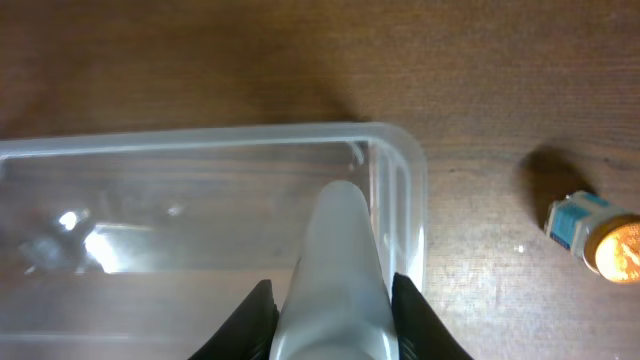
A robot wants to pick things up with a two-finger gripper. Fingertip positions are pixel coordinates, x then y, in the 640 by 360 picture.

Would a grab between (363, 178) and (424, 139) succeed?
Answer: Yes

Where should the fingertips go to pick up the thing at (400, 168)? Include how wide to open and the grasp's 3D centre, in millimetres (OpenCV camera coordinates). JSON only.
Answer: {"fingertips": [[368, 173], [420, 147]], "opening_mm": 30, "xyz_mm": [40, -10, 171]}

